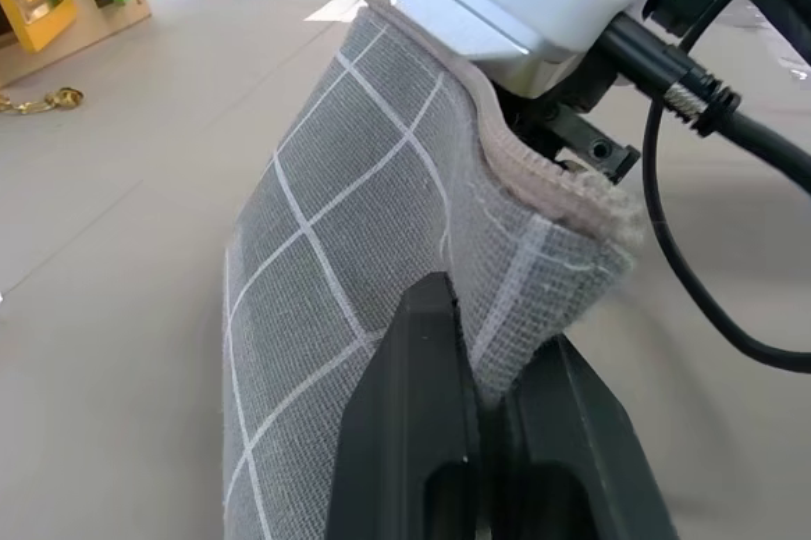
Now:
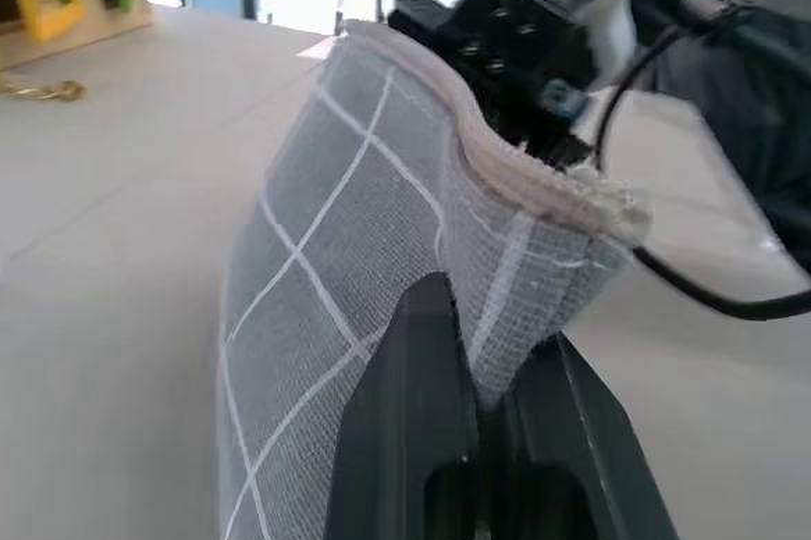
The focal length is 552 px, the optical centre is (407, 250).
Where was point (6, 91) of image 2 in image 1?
[6, 108]
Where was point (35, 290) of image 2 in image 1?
[35, 321]
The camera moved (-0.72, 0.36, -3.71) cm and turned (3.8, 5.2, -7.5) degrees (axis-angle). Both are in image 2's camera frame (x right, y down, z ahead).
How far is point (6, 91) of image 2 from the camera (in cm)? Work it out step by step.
Same point in image 1: (6, 108)
Lens distortion: small
Without the rotation = (6, 108) rotated by (-3.8, -5.2, 7.5) degrees = (-46, 81)
Parallax in x = -46 - 6 = -52 px
Pixels from centre = -46 - 407 = -453 px
Depth = (focal length * move right - pixels from centre * move ahead) / parallax = (552 * (-0.72) - (-453) * (-3.71)) / (-52) = (-397.44 - 1680.63) / (-52) = -2078.07 / (-52) = 40.0 cm
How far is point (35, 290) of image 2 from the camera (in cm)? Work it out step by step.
Same point in image 1: (35, 321)
Lens distortion: small
Without the rotation = (35, 321) rotated by (-3.8, -5.2, 7.5) degrees = (-56, 308)
Parallax in x = -56 - 35 = -91 px
Pixels from centre = -56 - 407 = -463 px
Depth = (focal length * move right - pixels from centre * move ahead) / parallax = (552 * (-0.72) - (-463) * (-3.71)) / (-91) = (-397.44 - 1717.73) / (-91) = -2115.17 / (-91) = 23.2 cm
